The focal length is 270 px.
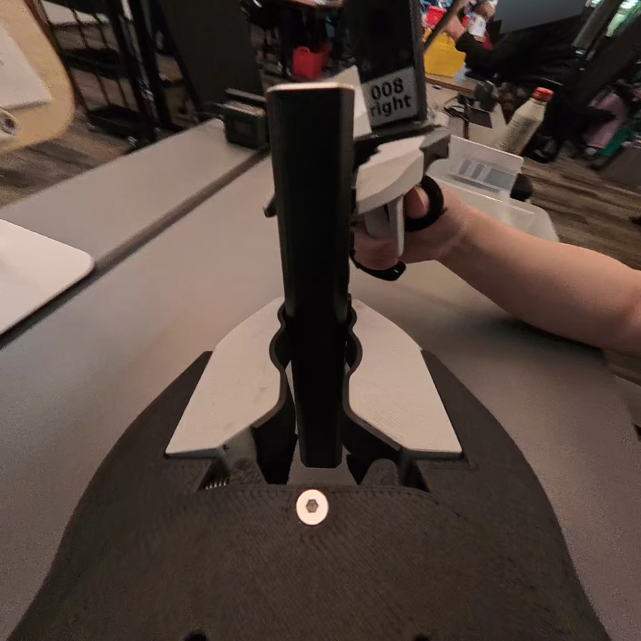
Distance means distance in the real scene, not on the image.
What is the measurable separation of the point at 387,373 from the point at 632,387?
0.633 metres

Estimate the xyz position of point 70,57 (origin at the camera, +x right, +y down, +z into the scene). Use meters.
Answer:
(-1.489, -1.565, 1.603)

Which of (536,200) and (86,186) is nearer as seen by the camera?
(86,186)

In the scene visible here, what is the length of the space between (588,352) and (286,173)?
0.436m

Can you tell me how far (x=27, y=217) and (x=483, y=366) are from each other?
562mm

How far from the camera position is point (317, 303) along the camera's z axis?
9.8 cm

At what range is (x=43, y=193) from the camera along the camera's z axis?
357mm

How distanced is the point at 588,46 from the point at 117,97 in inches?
124.22

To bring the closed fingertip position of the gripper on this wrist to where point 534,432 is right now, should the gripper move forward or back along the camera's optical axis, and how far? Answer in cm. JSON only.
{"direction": "forward", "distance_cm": 11.3}

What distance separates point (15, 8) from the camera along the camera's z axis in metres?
0.190

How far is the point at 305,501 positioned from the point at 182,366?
0.226m

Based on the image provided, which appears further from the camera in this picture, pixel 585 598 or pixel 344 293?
pixel 344 293

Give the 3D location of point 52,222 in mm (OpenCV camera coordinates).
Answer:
(-325, -119, 326)

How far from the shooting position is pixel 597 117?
10.018ft

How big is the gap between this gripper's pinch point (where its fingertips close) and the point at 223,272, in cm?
21.7

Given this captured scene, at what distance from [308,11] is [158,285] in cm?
475.7

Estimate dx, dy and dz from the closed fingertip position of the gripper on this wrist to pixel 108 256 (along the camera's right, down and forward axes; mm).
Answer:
(-243, -64, 165)

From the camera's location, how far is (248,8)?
3265 mm

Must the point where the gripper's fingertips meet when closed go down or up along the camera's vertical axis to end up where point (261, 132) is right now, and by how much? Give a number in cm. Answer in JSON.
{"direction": "up", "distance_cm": 35.8}

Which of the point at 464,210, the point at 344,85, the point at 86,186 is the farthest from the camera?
the point at 86,186

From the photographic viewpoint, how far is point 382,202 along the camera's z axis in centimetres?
12.5

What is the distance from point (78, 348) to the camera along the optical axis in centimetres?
23.7

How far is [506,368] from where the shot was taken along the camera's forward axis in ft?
0.984

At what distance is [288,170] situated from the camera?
0.075 metres

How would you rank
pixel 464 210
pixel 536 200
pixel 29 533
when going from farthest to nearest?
pixel 536 200 > pixel 464 210 > pixel 29 533

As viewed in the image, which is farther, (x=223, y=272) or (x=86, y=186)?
(x=86, y=186)

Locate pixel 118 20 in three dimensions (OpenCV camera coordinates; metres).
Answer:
(-0.936, -1.389, 1.245)
